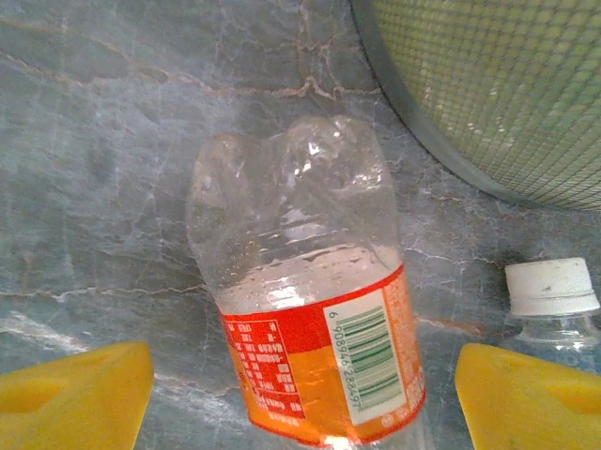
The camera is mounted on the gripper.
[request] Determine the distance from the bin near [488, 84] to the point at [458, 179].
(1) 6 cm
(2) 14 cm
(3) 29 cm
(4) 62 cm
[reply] 1
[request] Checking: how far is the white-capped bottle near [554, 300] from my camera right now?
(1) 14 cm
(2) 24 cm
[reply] 1
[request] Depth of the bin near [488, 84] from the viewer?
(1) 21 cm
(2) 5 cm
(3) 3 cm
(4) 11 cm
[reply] 4
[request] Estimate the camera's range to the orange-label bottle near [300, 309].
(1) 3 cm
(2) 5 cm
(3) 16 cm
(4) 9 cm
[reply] 4
